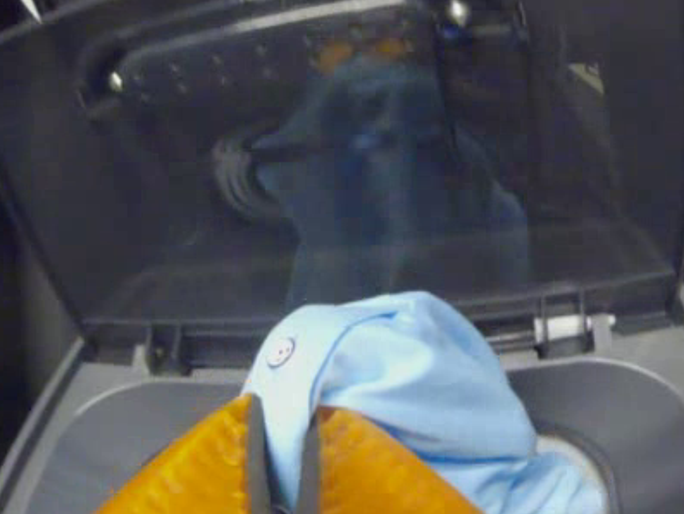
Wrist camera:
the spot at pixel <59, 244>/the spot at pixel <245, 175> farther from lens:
spot at pixel <59, 244>
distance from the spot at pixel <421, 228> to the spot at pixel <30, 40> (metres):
0.220
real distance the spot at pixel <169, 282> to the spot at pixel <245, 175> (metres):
0.098
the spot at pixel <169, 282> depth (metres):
0.316
